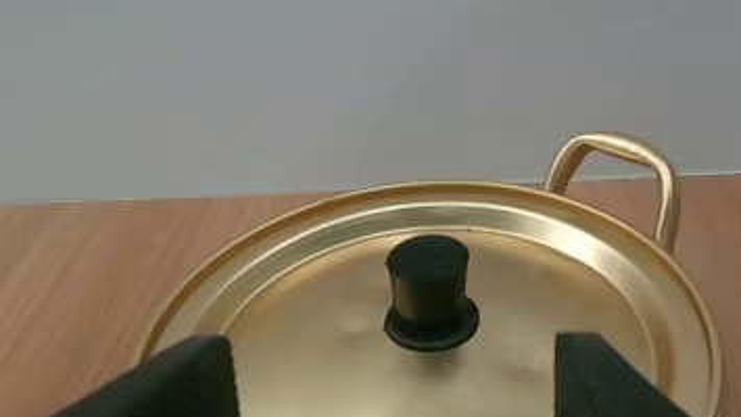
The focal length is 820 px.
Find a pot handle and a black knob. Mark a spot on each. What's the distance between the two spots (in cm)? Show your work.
Pot handle: at (618, 144), depth: about 28.8 cm
Black knob: at (433, 315), depth: about 22.4 cm
Offset across the image: about 7.9 cm
Depth offset = 28.8 - 22.4 = 6.4 cm
Distance = sqrt(offset across the image^2 + depth offset^2) = sqrt(7.9^2 + 6.4^2) = 10.2 cm
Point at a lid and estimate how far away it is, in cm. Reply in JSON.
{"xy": [391, 320], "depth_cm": 23.0}
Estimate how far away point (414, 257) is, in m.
0.225
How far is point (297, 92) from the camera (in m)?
0.417
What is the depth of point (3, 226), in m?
0.425
